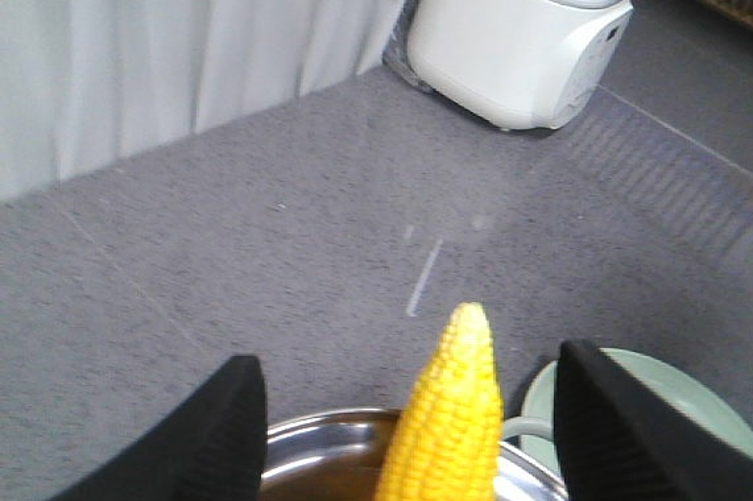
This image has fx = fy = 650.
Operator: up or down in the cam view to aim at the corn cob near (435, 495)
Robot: Down
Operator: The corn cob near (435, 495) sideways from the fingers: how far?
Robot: Right: 10 millimetres
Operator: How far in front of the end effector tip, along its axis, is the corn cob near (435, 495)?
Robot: Around 60 millimetres
